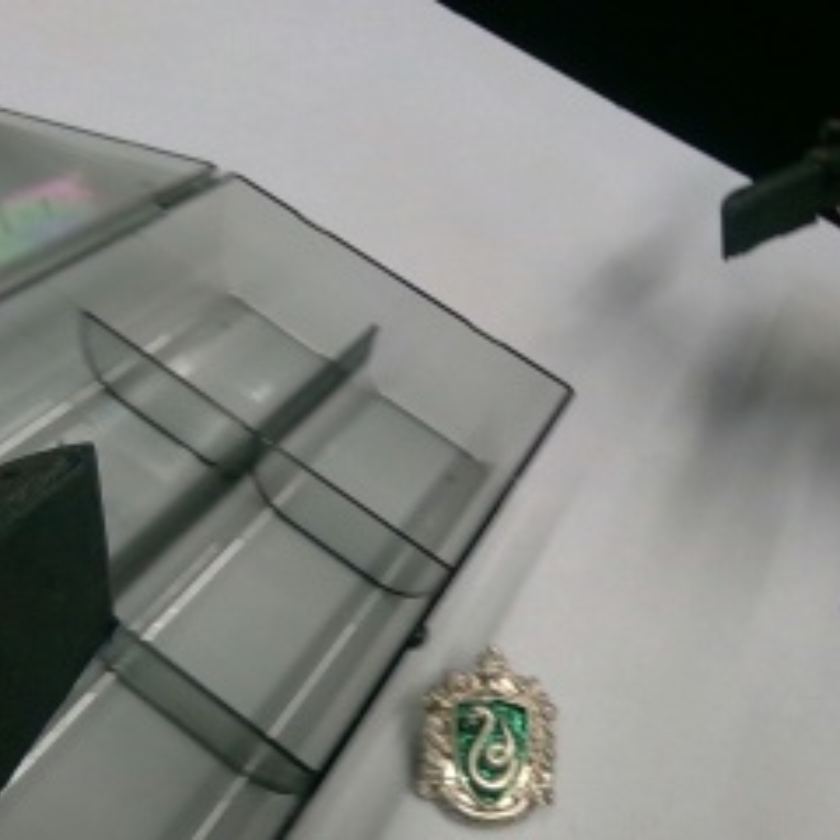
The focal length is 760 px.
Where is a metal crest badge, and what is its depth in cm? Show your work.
Pixel: (488, 708)
Endpoints: (423, 732), (549, 737)
Apparent span = √((549 − 423)² + (737 − 732)²) = 126 px
True span ≈ 3.1 cm
Depth = focal length × true span / apparent span = 760 × 3.1 / 126 = 18.7 cm
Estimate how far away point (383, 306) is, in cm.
22.9
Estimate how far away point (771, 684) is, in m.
0.23
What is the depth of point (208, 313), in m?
0.25
